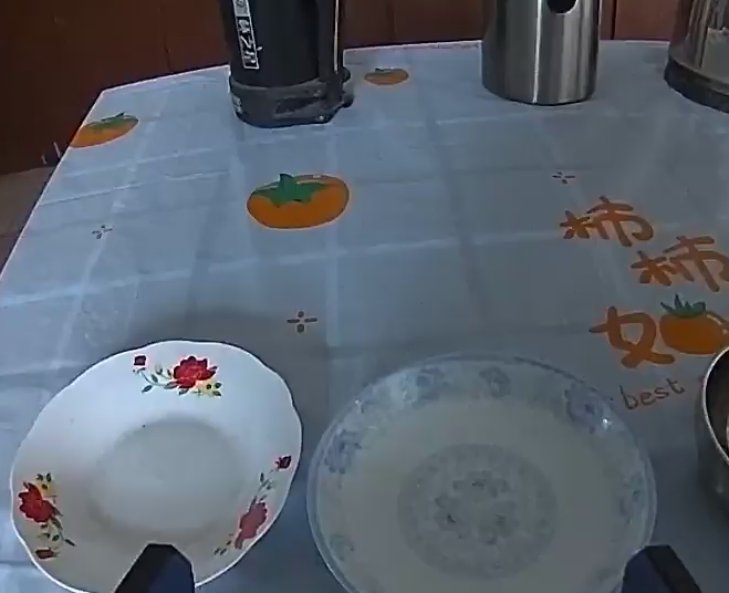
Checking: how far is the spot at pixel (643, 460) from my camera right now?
0.325 m, roughly.

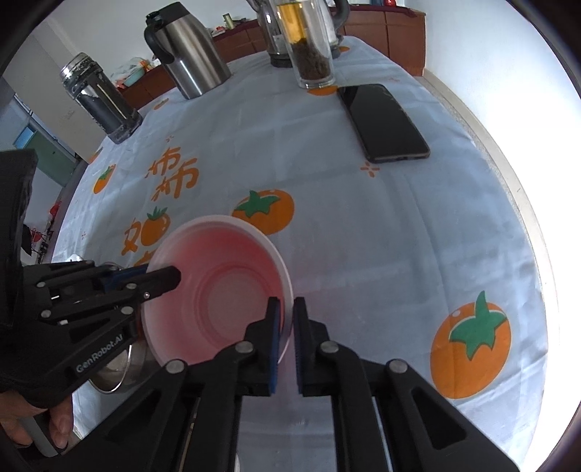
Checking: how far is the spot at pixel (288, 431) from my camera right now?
0.130 m, roughly.

